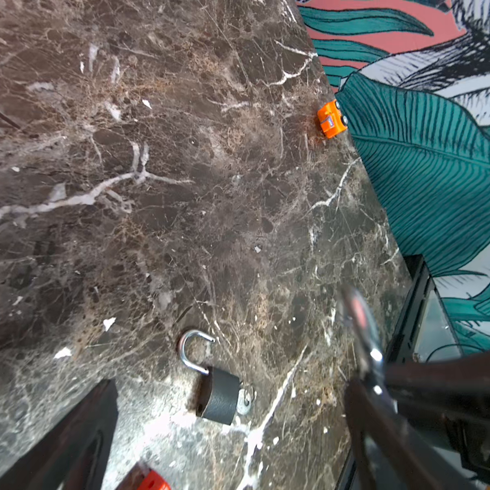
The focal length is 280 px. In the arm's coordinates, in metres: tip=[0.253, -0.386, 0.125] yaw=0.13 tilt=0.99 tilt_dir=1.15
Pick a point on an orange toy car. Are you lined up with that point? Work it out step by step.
Orange toy car: pixel (332, 119)
Going straight down, the gripper lands at: (118, 369)
Offset right in the image ≈ 0.252 m
Offset up in the image ≈ 0.287 m
Image right, in the arm's axes = (cos(yaw), sin(yaw)) = (cos(0.13), sin(0.13)) = (0.992, 0.130)
Image up, in the arm's axes = (-sin(yaw), cos(yaw)) = (-0.130, 0.992)
Move = offset right × image right + offset up × image up = 0.252 × (0.992, 0.130) + 0.287 × (-0.130, 0.992) = (0.213, 0.317) m
New position = tip + move = (0.253, -0.386) + (0.213, 0.317) = (0.466, -0.069) m
Distance to move = √(0.213² + 0.317²) = 0.382 m
Lined up (within 0.02 m)? 0.382 ≥ 0.02, so no
